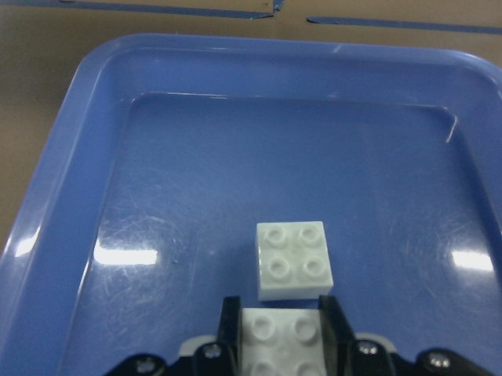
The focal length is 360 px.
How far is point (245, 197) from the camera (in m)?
0.203
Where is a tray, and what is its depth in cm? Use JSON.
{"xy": [187, 140], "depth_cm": 22.3}
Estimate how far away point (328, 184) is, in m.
0.211
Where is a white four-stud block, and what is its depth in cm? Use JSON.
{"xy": [292, 248], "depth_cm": 16.6}
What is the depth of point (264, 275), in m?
0.158
